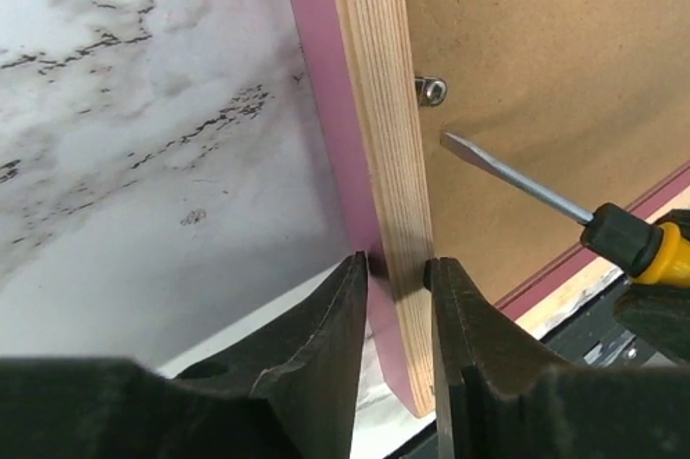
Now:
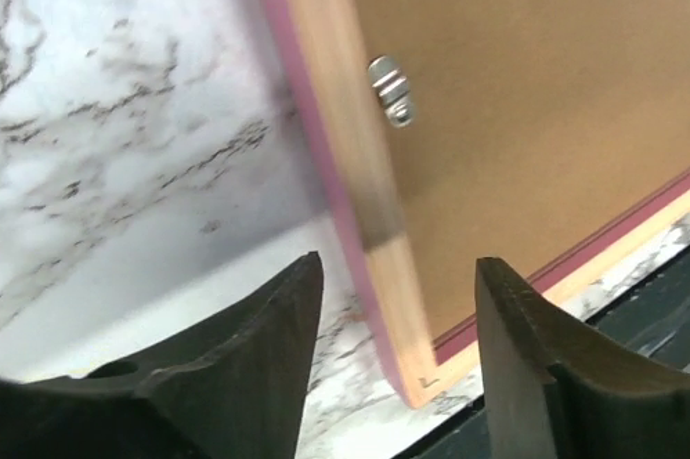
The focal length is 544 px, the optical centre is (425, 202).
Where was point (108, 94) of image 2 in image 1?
[59, 42]
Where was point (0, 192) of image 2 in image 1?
out of view
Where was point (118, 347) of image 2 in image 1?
hidden
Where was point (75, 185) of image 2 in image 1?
[13, 165]
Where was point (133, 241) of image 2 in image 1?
[93, 237]
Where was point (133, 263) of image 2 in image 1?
[92, 264]
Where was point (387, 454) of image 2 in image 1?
[376, 458]
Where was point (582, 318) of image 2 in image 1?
[578, 307]
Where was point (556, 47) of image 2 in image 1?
[599, 13]
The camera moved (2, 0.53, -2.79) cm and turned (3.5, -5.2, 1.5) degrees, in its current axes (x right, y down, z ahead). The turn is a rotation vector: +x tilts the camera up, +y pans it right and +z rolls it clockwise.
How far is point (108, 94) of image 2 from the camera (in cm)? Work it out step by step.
In image 1: (59, 42)
Lens distortion: small
Corrected for the turn = (59, 42) rotated by (-3.5, 5.2, -1.5) degrees = (128, 93)
Parallax in x = 128 - 108 = 20 px
Pixels from centre = 128 - 425 = -297 px
Depth = (focal length × move right - pixels from centre × move ahead) / parallax = (544 × 2 - (-297) × (-2.79)) / 20 = (1088 - 828.63) / 20 = 259.37 / 20 = 13.0 cm
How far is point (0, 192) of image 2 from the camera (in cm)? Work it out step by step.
In image 1: out of view, so can't triangulate
Estimated depth ≈ 12.0 cm
